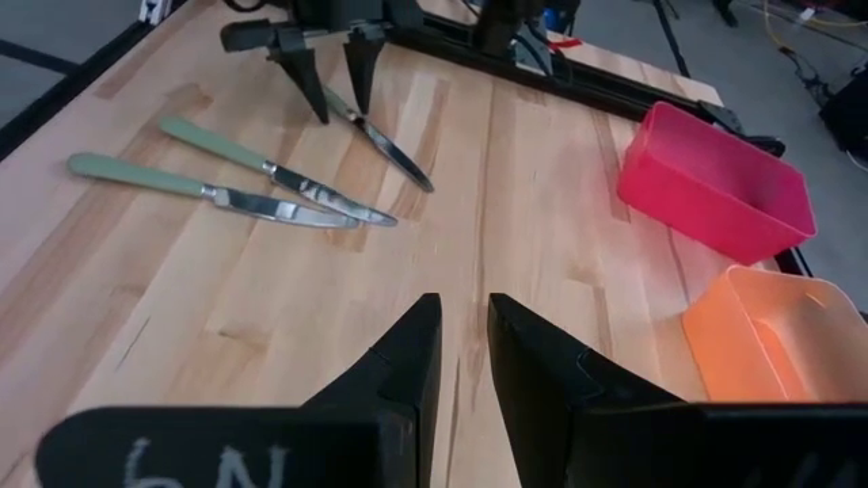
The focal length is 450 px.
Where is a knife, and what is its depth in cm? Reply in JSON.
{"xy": [88, 164], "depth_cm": 33.8}
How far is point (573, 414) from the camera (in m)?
0.063
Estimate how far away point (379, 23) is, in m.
0.421
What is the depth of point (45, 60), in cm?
155.7
